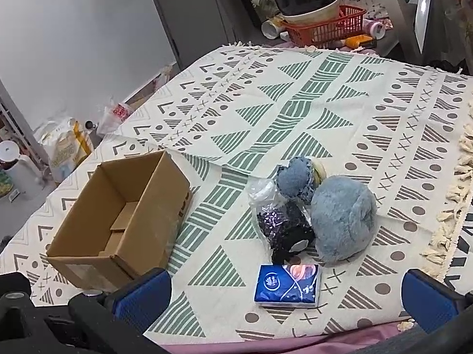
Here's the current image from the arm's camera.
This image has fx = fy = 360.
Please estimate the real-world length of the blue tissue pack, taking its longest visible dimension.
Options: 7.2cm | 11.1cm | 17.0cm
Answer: 7.2cm
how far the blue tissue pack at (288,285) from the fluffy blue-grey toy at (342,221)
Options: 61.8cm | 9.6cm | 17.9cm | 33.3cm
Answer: 9.6cm
